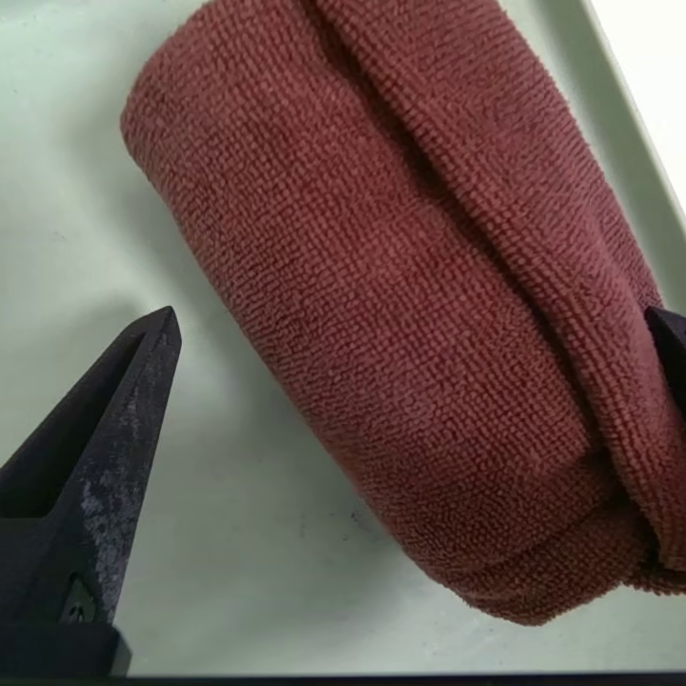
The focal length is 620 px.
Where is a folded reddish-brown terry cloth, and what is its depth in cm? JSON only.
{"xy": [418, 313], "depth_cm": 10.3}
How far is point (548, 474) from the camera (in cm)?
10.5
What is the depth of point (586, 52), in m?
0.165
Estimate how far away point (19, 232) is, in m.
0.140
